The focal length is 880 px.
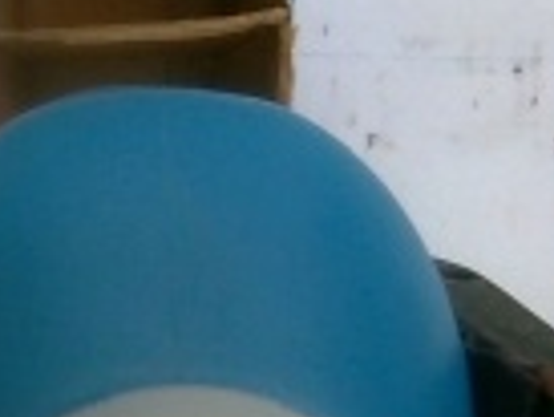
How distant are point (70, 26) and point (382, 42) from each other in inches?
6.00

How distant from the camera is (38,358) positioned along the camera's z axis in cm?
6.9

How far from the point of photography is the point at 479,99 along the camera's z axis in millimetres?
471

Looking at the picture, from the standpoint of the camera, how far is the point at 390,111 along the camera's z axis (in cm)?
46.3

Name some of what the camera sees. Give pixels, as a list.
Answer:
- cardboard divider (131,26)

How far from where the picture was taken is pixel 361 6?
45.7cm

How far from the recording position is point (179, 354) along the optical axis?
0.070 m

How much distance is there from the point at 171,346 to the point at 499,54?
42.5cm

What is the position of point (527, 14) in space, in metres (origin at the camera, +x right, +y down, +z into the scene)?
(0.115, -0.093, 0.472)

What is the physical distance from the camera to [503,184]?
1.564 ft

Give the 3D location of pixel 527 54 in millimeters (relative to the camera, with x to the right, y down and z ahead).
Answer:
(116, -74, 474)

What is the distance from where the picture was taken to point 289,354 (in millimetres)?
74

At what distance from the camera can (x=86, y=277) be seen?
7.2 cm
